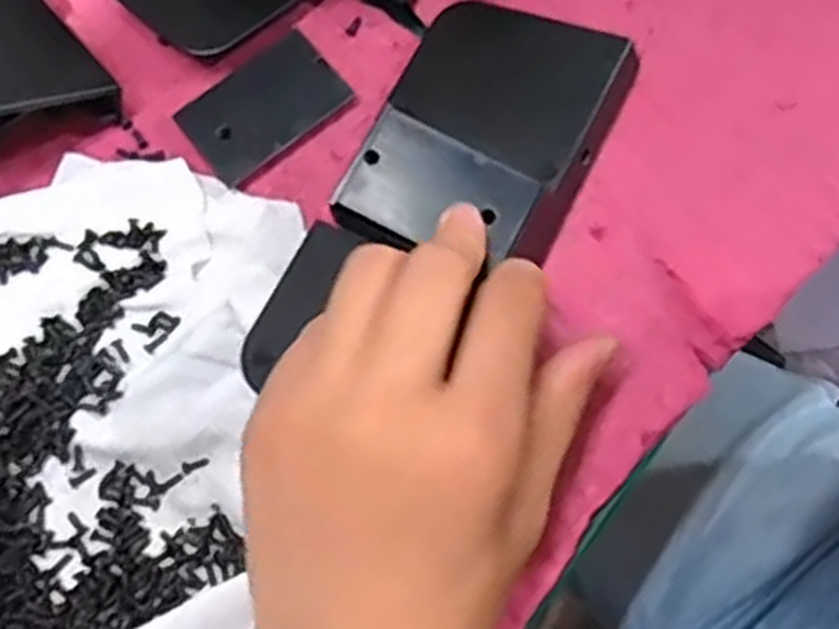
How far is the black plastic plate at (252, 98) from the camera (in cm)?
33.5
